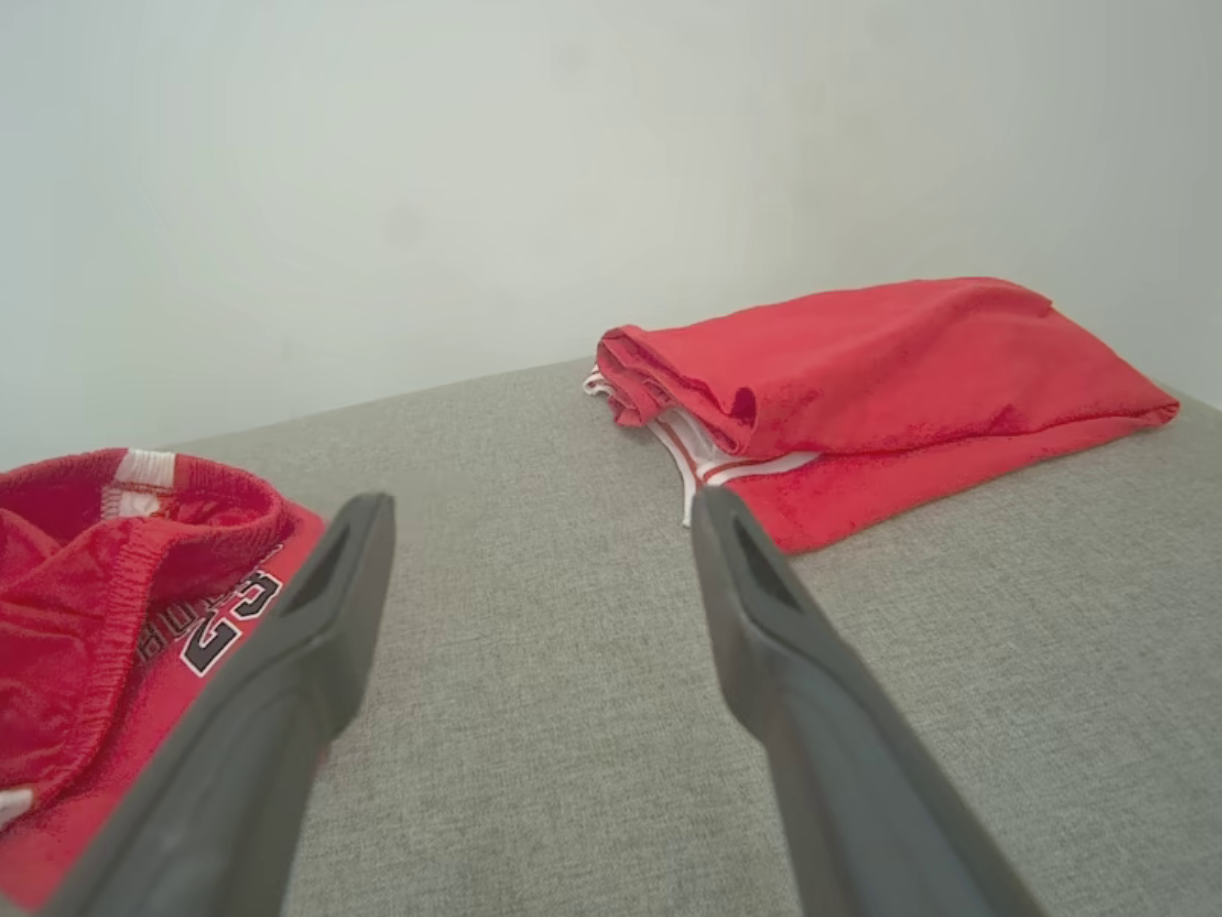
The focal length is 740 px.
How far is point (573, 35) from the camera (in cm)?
51.5
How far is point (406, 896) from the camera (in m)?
0.18
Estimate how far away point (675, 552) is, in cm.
26.7
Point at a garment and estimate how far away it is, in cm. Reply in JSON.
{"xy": [848, 402], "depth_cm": 27.1}
